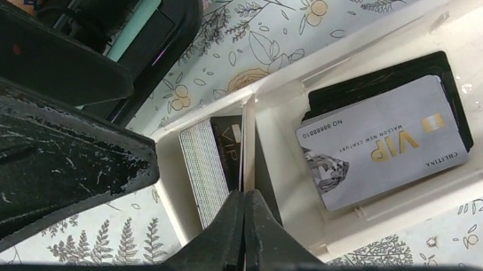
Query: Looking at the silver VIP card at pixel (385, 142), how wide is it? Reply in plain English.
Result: The width of the silver VIP card at pixel (385, 142) is 54 millimetres.
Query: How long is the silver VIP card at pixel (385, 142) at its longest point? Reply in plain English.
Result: In the real world, the longest dimension of the silver VIP card at pixel (385, 142) is about 87 millimetres.
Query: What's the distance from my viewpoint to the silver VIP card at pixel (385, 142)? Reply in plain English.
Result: From where the picture was taken, the silver VIP card at pixel (385, 142) is about 225 millimetres away.
